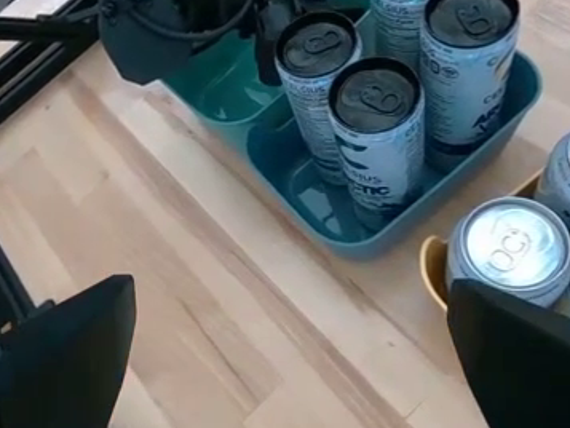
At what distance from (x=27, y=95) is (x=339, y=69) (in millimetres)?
456

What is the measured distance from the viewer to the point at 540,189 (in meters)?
0.340

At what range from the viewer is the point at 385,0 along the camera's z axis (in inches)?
13.63

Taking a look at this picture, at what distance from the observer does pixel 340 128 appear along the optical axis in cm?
31.2

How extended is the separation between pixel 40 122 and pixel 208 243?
286 millimetres

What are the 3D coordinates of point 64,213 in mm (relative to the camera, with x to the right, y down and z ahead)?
(-233, -1, 529)

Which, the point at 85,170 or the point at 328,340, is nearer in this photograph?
the point at 328,340

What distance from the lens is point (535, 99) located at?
0.372 metres

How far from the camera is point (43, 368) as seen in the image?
6.6cm

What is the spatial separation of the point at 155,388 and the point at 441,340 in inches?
9.18

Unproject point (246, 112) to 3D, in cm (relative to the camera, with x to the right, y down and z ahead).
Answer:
(-4.0, -10.3, 52.4)

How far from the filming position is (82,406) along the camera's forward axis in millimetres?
79

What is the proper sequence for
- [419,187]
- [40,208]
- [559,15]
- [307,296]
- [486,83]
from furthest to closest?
1. [40,208]
2. [559,15]
3. [307,296]
4. [419,187]
5. [486,83]

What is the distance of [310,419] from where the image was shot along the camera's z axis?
0.395 meters

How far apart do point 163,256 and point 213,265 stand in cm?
5.2

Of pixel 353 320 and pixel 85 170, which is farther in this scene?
pixel 85 170

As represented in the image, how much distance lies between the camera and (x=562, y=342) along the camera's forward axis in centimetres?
7.8

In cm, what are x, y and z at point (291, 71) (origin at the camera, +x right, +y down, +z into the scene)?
(0.3, -9.3, 33.6)

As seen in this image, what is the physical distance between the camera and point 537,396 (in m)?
0.083

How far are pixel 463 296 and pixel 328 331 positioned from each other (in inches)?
12.79

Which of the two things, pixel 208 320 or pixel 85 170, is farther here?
pixel 85 170

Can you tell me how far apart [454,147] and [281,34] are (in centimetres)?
15.9

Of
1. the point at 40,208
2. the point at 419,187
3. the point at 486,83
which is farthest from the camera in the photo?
the point at 40,208
